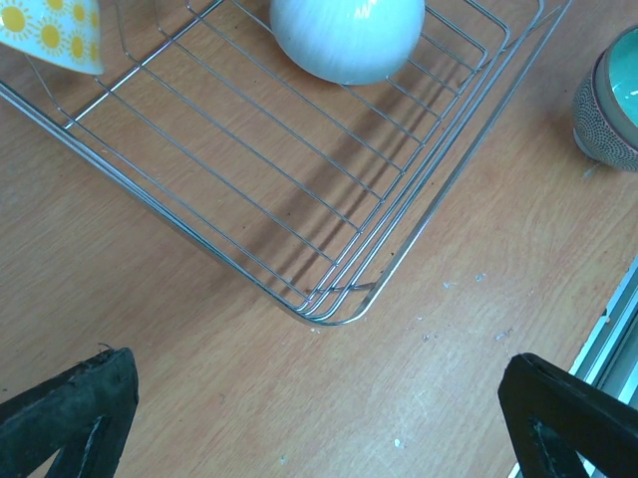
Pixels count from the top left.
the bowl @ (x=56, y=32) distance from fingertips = 0.22 m
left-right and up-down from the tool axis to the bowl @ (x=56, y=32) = 0.14 m to the left, 0.08 m up
